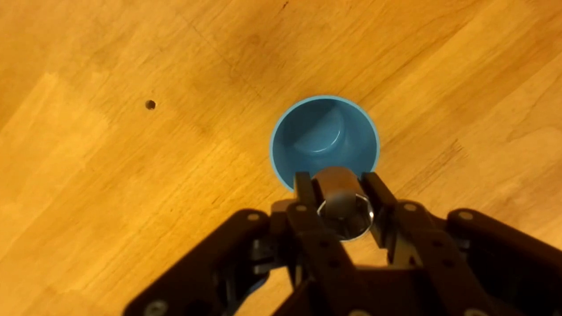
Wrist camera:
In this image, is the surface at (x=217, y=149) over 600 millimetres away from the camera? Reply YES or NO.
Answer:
NO
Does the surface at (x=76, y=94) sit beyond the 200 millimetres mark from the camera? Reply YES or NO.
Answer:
YES
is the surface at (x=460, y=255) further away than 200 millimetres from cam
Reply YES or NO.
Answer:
NO
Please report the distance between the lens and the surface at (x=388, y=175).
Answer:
About 326 millimetres
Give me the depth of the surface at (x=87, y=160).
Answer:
About 326 millimetres
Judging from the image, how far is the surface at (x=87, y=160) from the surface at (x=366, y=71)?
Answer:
About 284 millimetres
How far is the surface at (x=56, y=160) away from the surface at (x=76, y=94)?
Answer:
About 73 millimetres
